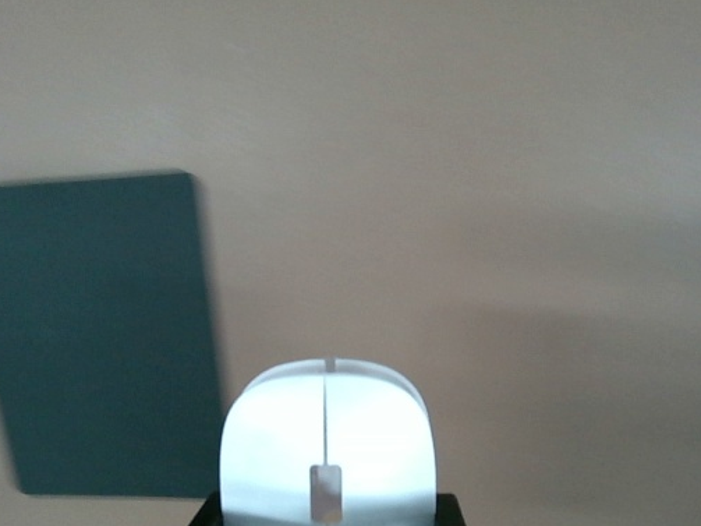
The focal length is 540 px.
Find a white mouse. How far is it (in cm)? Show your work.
Pixel: (328, 476)
Endpoints: (223, 509), (434, 509)
Size in pixels = 434 − 223 = 211 px
Real size ≈ 5.3 cm
Distance = focal length × real size ÷ size in pixels = 540 × 5.3 ÷ 211 = 13.6 cm
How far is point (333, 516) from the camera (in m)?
0.134
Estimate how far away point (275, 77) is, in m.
0.287
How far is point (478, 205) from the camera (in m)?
0.292
